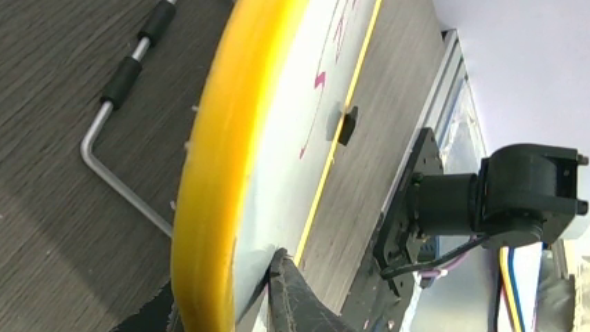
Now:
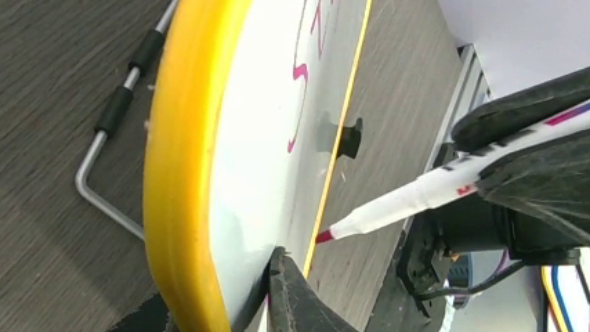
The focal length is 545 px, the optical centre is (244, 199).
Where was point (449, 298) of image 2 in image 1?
[417, 276]
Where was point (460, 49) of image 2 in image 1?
[444, 33]
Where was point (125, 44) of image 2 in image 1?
[138, 17]
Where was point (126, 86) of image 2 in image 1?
[134, 57]
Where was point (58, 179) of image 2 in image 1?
[71, 154]
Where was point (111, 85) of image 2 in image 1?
[122, 56]
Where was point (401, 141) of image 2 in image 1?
[386, 125]
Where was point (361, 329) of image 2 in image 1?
[339, 307]
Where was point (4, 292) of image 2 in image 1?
[16, 269]
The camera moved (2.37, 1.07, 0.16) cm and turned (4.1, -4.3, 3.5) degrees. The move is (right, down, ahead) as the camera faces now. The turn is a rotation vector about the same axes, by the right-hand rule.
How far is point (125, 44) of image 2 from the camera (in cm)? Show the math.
In image 1: (138, 17)
Lens distortion: small
Corrected for the turn = (138, 17) rotated by (-4.1, 4.3, -3.5) degrees = (172, 67)
Disparity in x = 172 - 125 = 47 px
Pixels from centre = 172 - 244 = -72 px
Depth = (focal length * move right - pixels from centre * move ahead) / disparity = (545 * 2.37 - (-72) * 0.16) / 47 = (1291.65 - (-11.52)) / 47 = 1303.17 / 47 = 27.7 cm
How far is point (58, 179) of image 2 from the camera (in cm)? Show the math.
In image 1: (71, 154)
Lens distortion: small
Corrected for the turn = (71, 154) rotated by (-4.1, 4.3, -3.5) degrees = (114, 203)
Disparity in x = 114 - 58 = 56 px
Pixels from centre = 114 - 244 = -130 px
Depth = (focal length * move right - pixels from centre * move ahead) / disparity = (545 * 2.37 - (-130) * 0.16) / 56 = (1291.65 - (-20.8)) / 56 = 1312.45 / 56 = 23.4 cm
